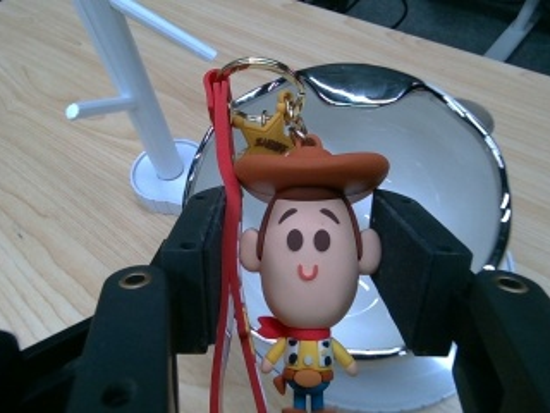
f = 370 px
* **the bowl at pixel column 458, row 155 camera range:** 16.4 centimetres
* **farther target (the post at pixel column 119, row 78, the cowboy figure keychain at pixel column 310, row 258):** the post
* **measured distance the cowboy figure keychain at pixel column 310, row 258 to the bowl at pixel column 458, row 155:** 11.3 centimetres
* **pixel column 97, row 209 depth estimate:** 27.1 centimetres
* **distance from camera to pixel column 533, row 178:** 25.9 centimetres
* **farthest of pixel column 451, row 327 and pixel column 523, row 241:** pixel column 523, row 241
